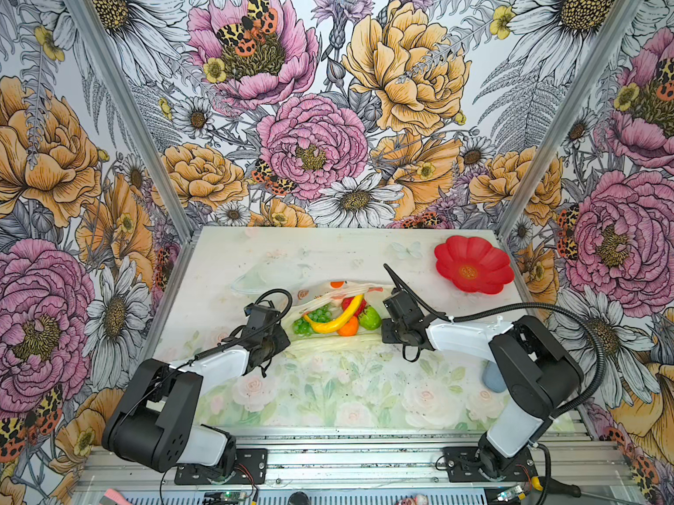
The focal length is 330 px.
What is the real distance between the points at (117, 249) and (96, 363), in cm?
28.7
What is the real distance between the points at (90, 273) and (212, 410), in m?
0.441
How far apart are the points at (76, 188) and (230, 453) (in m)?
0.659
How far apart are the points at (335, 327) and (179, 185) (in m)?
0.716
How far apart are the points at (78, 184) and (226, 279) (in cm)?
47.7
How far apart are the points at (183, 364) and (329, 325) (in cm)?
46.0
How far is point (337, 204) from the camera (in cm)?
118.6
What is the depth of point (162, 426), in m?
0.435
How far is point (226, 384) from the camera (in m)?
0.880
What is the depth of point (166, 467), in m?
0.441
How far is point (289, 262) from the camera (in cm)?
115.9
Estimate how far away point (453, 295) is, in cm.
107.2
